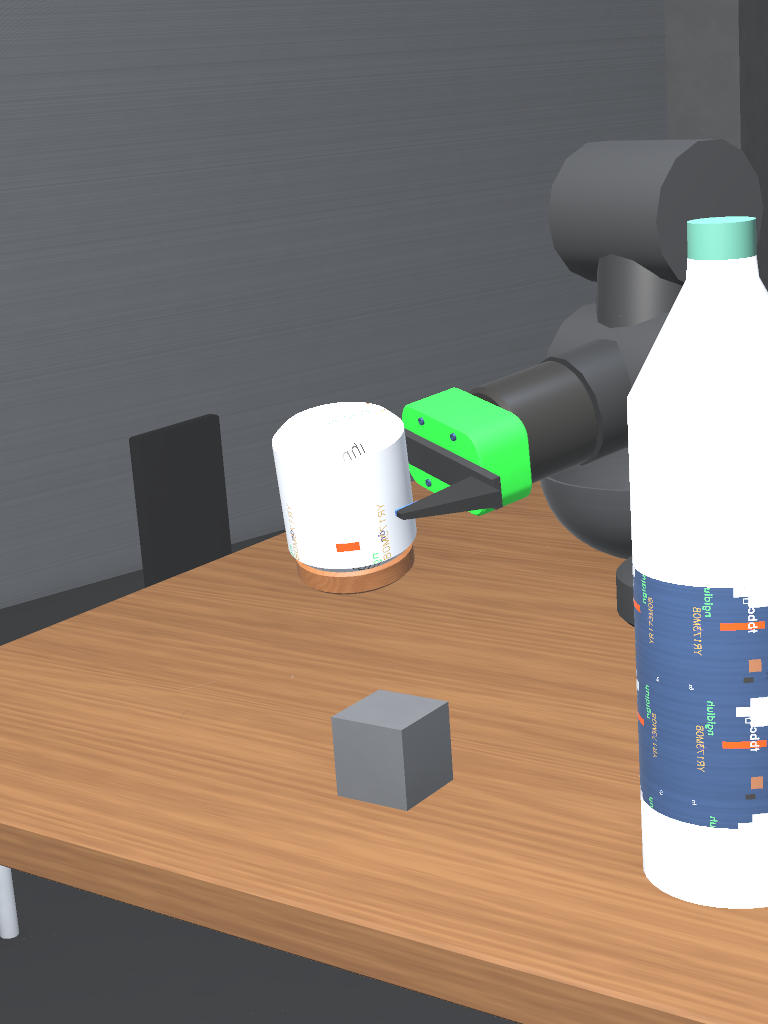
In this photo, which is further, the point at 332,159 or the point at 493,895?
the point at 332,159

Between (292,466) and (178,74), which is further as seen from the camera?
(178,74)

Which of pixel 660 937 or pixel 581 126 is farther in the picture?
pixel 581 126

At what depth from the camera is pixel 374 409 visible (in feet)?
3.310

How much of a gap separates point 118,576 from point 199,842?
140.26 inches

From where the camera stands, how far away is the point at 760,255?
9.405ft

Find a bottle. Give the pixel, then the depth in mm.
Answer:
(704, 577), 754 mm

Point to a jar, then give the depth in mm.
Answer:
(345, 496), 973 mm

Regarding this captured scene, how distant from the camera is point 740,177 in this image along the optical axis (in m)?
1.088

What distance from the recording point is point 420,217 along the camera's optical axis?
16.179 ft

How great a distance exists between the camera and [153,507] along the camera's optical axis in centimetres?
376.0

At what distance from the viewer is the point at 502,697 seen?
1.076 m

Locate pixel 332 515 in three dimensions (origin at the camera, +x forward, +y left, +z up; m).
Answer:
(0.979, 0.029, -0.002)

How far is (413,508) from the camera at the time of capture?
98.7 cm

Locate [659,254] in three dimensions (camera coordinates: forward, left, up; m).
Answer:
(1.062, -0.171, 0.160)

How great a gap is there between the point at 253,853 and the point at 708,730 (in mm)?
253

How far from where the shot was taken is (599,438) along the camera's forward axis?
107.0 centimetres

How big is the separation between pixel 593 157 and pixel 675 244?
9.3cm

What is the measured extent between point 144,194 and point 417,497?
2893 mm
